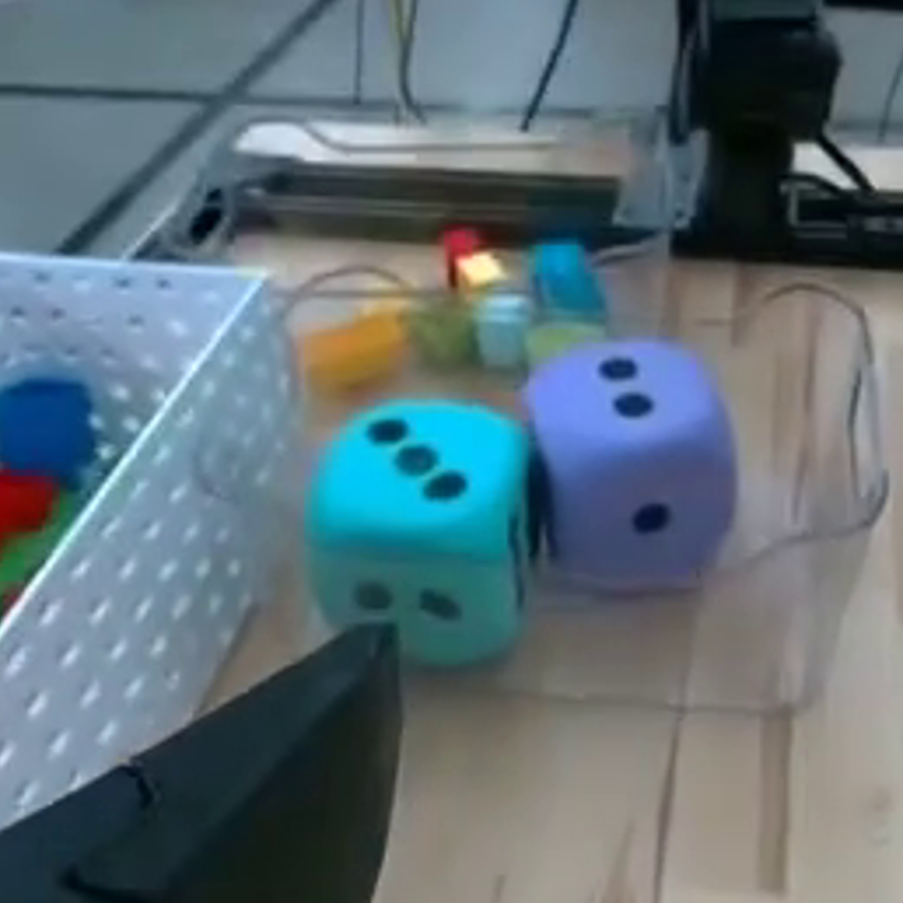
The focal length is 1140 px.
- Scrolling through this picture from its upper end, which of the yellow plastic block @ [348, 351] or the teal die @ [418, 523] do you come across first?
- The yellow plastic block
- Which side of the purple die @ [628, 404] would you tap to send it away from the middle of the picture, right or left?
- Left
- With only the camera's flash lighting them and equally reflective surfaces, which should I tell someone will look brighter, the yellow plastic block @ [348, 351] or the teal die @ [418, 523]?
- The teal die
- A robot reported the yellow plastic block @ [348, 351] as the more distant object compared with the teal die @ [418, 523]. Was that report accurate?
- Yes
- If you rotated the image a half turn, which side of the blue block @ [565, 281] would the yellow plastic block @ [348, 351] be on, right or left?
- Right
